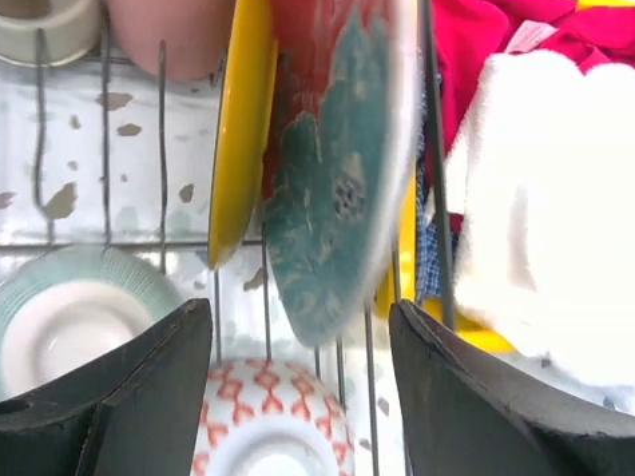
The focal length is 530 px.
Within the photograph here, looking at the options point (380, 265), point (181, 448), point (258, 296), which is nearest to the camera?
point (181, 448)

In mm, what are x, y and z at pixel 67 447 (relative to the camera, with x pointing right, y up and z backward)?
(-29, -24, -59)

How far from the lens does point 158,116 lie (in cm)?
33.2

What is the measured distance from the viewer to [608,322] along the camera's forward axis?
0.323 meters

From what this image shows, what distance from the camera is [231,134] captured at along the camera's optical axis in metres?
0.198

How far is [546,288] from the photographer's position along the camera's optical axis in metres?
0.315

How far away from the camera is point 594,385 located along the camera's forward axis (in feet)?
1.060

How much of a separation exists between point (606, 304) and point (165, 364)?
0.992 ft

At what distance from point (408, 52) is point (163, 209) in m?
0.225

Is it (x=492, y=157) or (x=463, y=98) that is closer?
(x=492, y=157)

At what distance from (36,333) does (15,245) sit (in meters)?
0.093

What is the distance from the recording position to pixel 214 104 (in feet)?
1.127

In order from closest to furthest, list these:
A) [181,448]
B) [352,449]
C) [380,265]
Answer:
[181,448] → [380,265] → [352,449]

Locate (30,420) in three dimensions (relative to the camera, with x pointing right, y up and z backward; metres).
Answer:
(-0.036, -0.023, -0.065)

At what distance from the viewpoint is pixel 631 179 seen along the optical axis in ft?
0.934

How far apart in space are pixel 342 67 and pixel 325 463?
194mm

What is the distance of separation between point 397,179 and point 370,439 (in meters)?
0.256

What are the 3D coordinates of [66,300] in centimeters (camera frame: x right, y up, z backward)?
(-11.6, -2.9, -23.8)

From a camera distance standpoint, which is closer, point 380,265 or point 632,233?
point 380,265

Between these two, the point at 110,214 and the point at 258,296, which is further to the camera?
the point at 258,296

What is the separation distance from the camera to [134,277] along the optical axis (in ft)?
0.864

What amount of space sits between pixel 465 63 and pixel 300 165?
5.09 inches

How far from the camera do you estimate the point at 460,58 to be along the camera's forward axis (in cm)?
33.6
